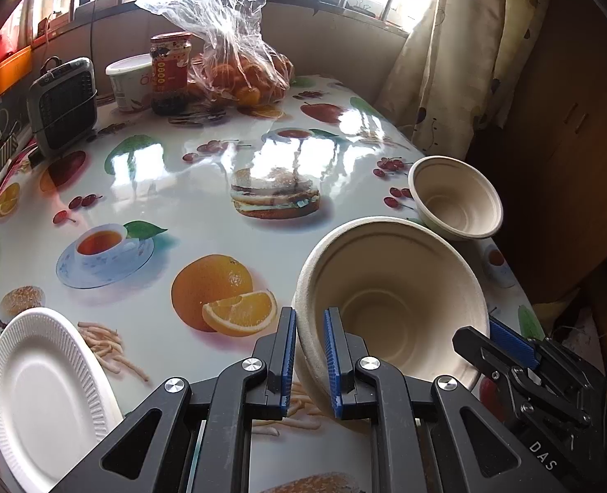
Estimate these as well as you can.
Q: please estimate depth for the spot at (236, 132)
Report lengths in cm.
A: Around 31.6 centimetres.
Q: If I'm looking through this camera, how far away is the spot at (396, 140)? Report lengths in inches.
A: Estimated at 15.4 inches.
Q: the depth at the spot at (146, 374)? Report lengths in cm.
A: Depth: 13.3 centimetres.
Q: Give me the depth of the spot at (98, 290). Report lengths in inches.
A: It's about 6.1 inches away.
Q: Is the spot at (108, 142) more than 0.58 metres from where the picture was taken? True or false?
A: False
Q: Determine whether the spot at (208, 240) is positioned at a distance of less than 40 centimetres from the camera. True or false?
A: True
